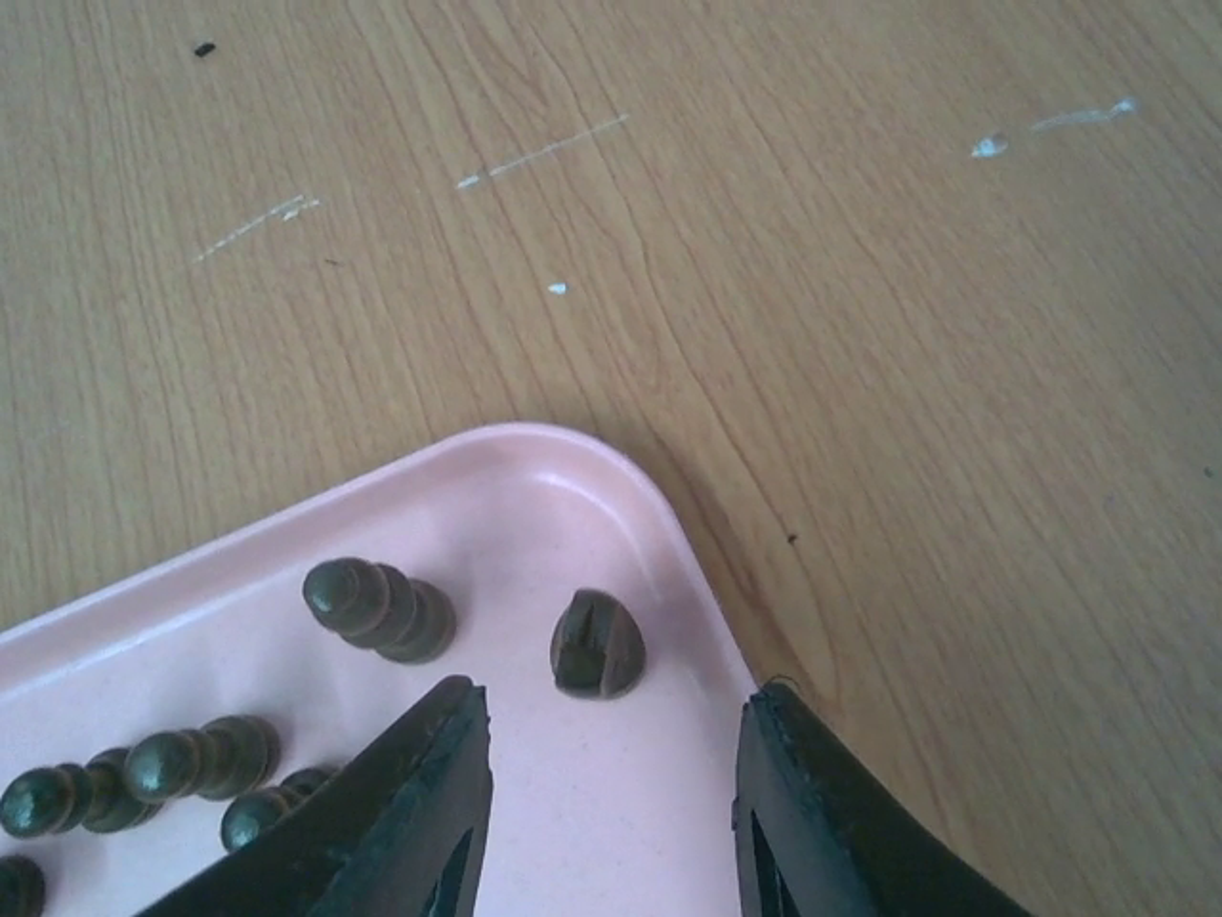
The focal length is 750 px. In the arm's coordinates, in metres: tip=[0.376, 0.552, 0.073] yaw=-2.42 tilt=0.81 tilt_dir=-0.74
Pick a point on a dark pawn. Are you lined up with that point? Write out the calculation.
Dark pawn: pixel (396, 616)
Where the gripper would land if lowered straight down: (648, 727)
Error right in the picture ≈ -0.041 m
Error up in the picture ≈ 0.017 m
Picture right, in the arm's axes = (cos(yaw), sin(yaw)) = (cos(-2.42), sin(-2.42)) = (-0.751, -0.661)
Picture up, in the arm's axes = (-sin(yaw), cos(yaw)) = (0.661, -0.751)
Move = error right * picture right + error up * picture up = -0.041 * (-0.751, -0.661) + 0.017 * (0.661, -0.751) = (0.042, 0.014) m
Target = tip + move = (0.376, 0.552) + (0.042, 0.014) = (0.418, 0.566) m
Distance to move = sqrt(0.042^2 + 0.014^2) = 0.044 m
Lined up (within 0.02 m)? 0.044 >= 0.02, so no
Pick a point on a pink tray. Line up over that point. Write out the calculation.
Pink tray: pixel (516, 514)
Where the gripper would land if lowered straight down: (648, 727)
Error right in the picture ≈ -0.027 m
Error up in the picture ≈ 0.041 m
Picture right, in the arm's axes = (cos(yaw), sin(yaw)) = (cos(-2.42), sin(-2.42)) = (-0.751, -0.661)
Picture up, in the arm's axes = (-sin(yaw), cos(yaw)) = (0.661, -0.751)
Move = error right * picture right + error up * picture up = -0.027 * (-0.751, -0.661) + 0.041 * (0.661, -0.751) = (0.047, -0.013) m
Target = tip + move = (0.376, 0.552) + (0.047, -0.013) = (0.423, 0.539) m
Distance to move = sqrt(0.047^2 + (-0.013)^2) = 0.049 m
Lined up before the move (within 0.02 m)? 0.049 >= 0.02, so no
